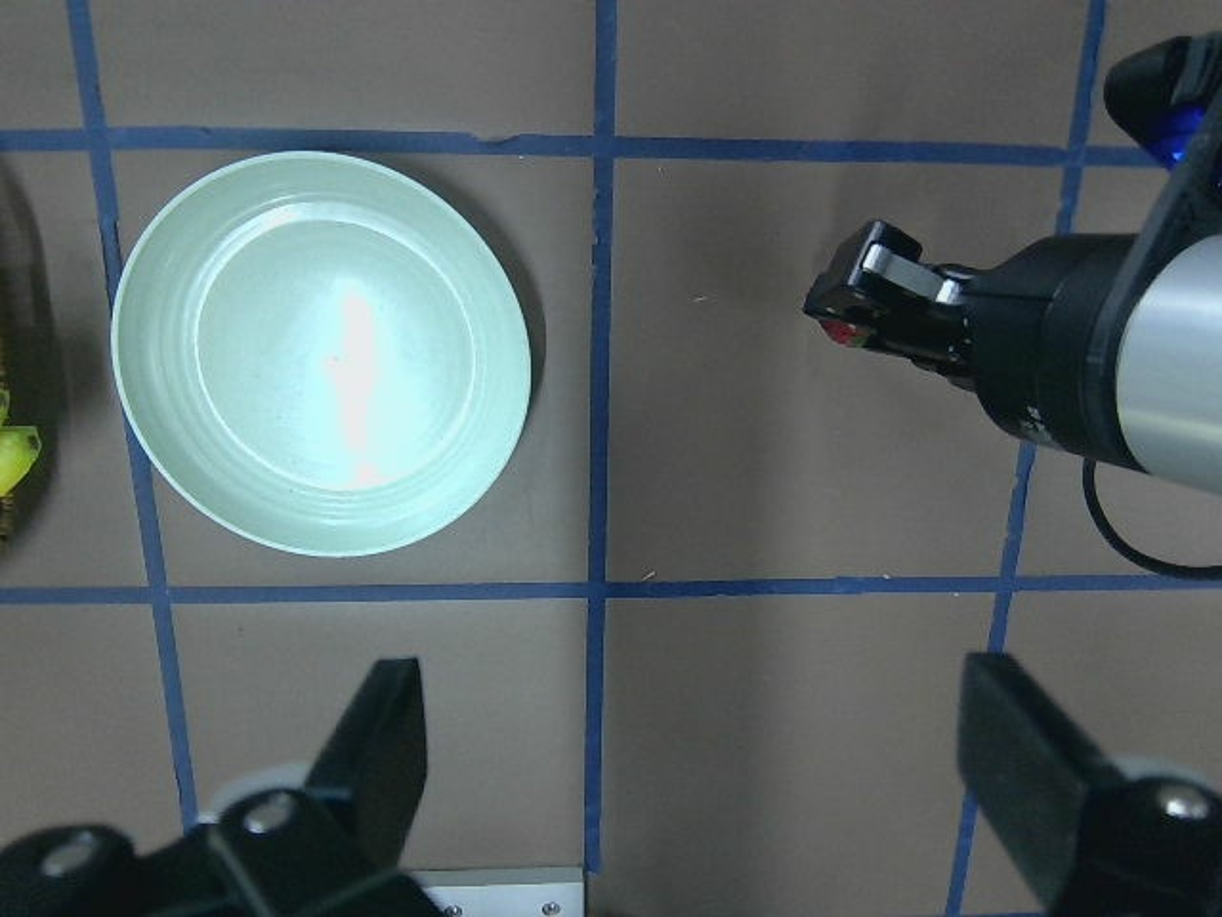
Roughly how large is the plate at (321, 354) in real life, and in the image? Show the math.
Actual size ~ 19.9 cm
Edges: (202, 176), (438, 531)
Apparent size = sqrt((438 - 202)**2 + (531 - 176)**2) = 426 px
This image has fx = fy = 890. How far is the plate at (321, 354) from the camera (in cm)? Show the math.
Distance = focal length * actual size / apparent size = 890 * 19.9 / 426 = 41.6 cm
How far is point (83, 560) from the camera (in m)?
0.477
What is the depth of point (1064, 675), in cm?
54.0
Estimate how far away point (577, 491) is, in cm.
48.4
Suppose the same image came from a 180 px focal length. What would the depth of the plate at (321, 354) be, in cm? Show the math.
Distance = focal length * actual size / apparent size = 180 * 19.9 / 426 = 8.4 cm
